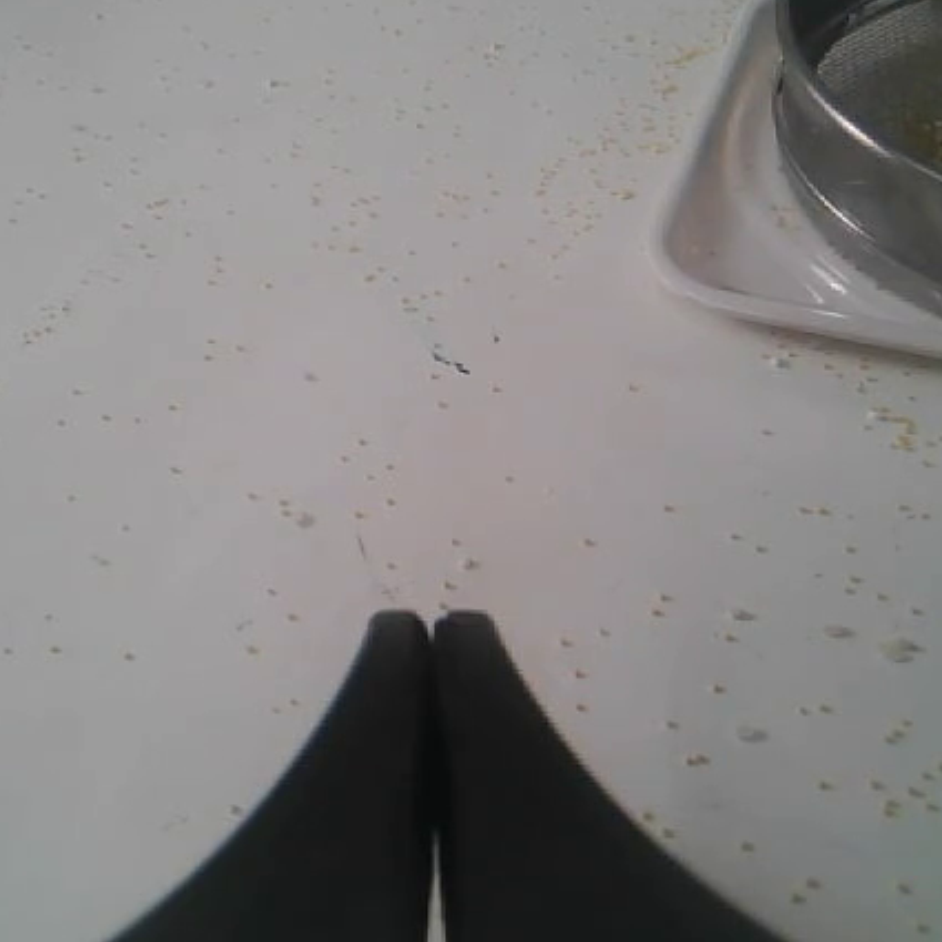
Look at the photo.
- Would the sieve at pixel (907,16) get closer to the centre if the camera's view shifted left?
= no
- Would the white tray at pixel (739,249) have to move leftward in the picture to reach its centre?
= yes
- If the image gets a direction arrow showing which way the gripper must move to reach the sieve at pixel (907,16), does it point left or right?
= right
